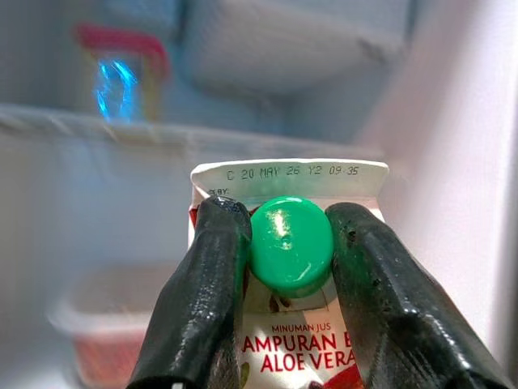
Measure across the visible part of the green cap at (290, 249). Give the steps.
Actual span ≈ 2.7 cm
Endpoints: (290, 296), (292, 197)
Span in the image = √((292 − 290)² + (296 − 197)²) = 99 px
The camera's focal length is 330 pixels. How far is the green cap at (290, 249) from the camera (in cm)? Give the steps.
Distance from the camera = focal length × actual span / span in the image = 330 × 2.7 / 99 = 9.0 cm
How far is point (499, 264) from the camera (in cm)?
20.9
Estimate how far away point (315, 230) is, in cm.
9.0
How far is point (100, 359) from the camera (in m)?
0.188
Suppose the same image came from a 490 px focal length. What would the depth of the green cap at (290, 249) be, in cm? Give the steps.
Distance from the camera = focal length × actual span / span in the image = 490 × 2.7 / 99 = 13.4 cm
